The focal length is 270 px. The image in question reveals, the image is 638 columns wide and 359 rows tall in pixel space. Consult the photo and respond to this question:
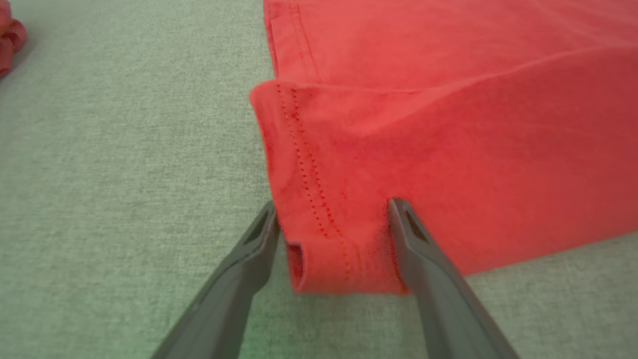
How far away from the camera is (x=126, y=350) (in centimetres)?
8.7

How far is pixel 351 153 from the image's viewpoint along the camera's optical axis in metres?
0.11

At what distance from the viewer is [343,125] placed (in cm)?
11.7

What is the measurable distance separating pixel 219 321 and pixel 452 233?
0.269ft

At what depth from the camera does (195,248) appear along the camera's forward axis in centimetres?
10.0

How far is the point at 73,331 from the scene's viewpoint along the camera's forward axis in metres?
0.09

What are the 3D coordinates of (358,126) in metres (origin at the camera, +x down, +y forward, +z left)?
(-0.023, 0.117, -0.017)

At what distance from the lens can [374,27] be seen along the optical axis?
0.15 meters

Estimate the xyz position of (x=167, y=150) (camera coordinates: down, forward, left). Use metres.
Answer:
(-0.013, 0.122, 0.066)

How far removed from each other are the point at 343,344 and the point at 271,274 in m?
0.03

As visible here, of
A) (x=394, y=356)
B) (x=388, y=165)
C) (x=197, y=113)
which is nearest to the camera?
(x=394, y=356)

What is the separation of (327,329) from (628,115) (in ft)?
0.52

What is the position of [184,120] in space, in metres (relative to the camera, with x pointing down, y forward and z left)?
(-0.028, 0.130, 0.062)

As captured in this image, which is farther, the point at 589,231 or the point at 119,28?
the point at 119,28

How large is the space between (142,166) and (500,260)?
149 mm

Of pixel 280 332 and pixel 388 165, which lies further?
pixel 388 165

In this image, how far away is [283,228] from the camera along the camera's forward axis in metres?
0.10

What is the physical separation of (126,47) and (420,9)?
6.92 inches

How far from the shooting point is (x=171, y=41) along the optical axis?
164mm

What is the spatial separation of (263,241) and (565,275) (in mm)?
108

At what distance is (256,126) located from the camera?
0.409ft

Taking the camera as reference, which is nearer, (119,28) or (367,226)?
(367,226)

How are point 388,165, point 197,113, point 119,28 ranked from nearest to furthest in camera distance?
point 388,165 → point 197,113 → point 119,28
